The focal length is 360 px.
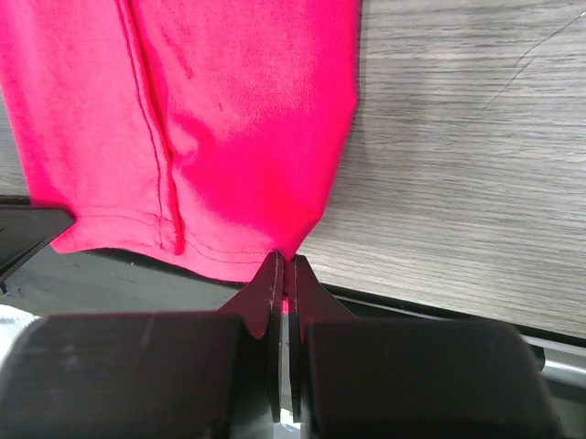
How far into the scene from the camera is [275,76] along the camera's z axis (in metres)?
0.15

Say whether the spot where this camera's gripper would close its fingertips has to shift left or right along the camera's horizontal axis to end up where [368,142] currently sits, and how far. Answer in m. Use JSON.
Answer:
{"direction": "right", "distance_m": 0.034}

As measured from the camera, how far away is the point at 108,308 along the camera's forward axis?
1.009ft

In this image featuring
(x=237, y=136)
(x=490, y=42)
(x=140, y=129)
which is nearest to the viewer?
(x=490, y=42)

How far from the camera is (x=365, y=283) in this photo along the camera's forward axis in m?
0.19

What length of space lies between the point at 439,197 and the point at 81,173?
8.04 inches

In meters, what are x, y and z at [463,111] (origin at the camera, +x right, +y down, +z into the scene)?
(0.063, -0.040, 0.133)

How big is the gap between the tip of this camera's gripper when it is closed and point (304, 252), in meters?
0.05

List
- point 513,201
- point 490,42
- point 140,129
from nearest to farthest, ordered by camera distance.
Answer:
point 490,42 < point 513,201 < point 140,129

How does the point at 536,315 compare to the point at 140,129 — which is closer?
the point at 536,315

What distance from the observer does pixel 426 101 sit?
13.7 centimetres

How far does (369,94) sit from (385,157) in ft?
0.09

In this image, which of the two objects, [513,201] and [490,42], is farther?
[513,201]

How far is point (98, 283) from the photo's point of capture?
29.5 centimetres

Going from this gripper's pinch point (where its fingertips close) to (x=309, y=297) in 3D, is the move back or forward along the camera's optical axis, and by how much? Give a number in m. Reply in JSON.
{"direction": "back", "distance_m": 0.055}

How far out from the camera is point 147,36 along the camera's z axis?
164 millimetres

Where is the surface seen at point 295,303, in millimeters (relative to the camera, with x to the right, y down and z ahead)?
(0, 21, 92)

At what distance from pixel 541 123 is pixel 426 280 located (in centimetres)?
8.3

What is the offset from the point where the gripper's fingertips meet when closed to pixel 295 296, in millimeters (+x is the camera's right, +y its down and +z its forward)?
(3, 3, -54)

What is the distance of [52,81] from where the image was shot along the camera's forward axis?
0.642 feet

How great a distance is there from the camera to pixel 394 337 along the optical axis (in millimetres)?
34

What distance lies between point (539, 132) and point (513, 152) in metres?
0.01

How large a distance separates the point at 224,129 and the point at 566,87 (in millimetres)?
133

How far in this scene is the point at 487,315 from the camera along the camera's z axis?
0.17 meters

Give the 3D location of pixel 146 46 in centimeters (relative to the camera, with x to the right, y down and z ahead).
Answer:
(-7.0, -8.1, 16.7)

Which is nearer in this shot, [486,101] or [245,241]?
[486,101]

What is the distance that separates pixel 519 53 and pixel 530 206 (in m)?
0.06
